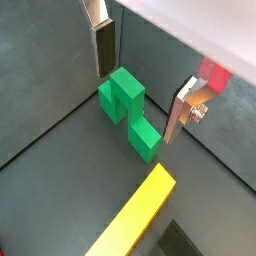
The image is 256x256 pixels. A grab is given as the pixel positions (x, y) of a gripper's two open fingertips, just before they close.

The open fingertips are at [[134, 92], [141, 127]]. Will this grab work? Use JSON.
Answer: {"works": false, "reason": "finger_hits_object"}

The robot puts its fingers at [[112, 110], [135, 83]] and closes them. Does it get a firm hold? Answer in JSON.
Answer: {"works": true}

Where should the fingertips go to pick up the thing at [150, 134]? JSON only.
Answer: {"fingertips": [[122, 119], [148, 98]]}

